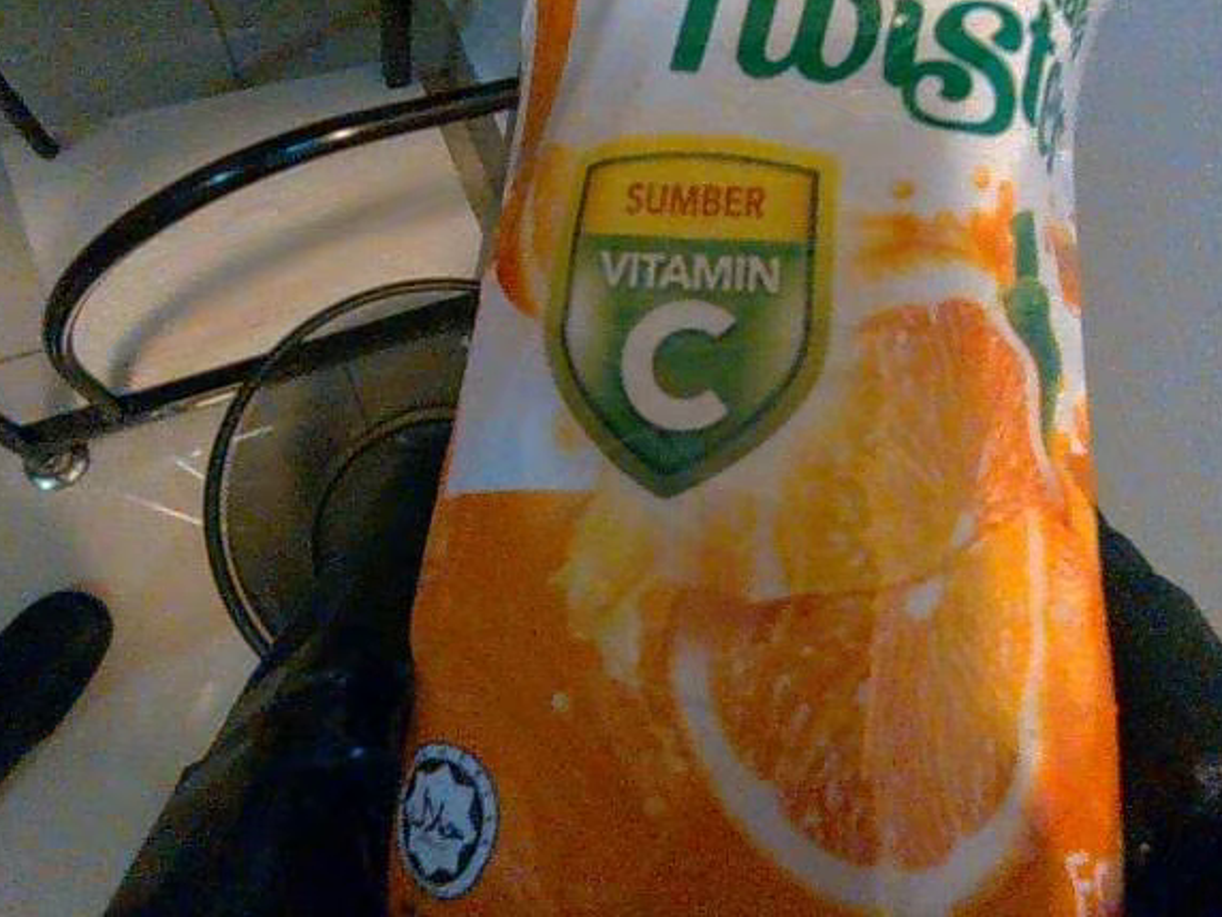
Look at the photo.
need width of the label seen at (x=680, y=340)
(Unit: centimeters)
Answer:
2.0 cm
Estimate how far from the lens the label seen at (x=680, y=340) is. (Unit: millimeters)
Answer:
60 mm
